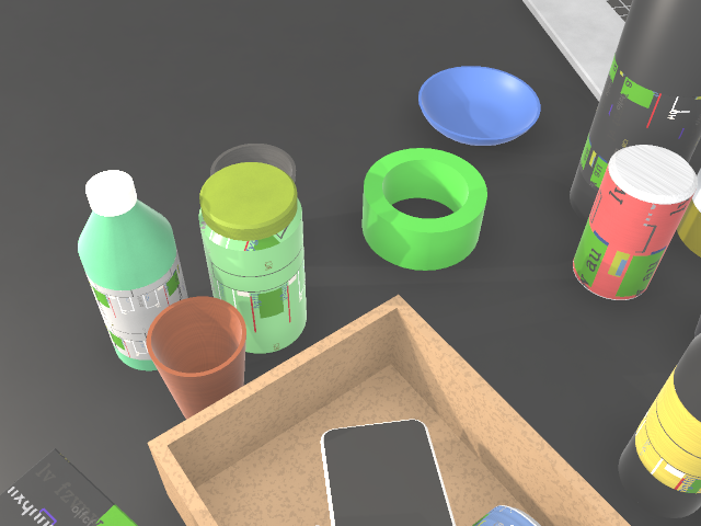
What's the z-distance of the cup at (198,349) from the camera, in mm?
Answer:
552
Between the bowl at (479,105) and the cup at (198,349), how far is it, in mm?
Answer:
429
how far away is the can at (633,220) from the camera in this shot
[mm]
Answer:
565
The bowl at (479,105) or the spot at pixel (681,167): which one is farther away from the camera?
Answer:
bowl at (479,105)
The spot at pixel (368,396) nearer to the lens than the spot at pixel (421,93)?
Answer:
yes
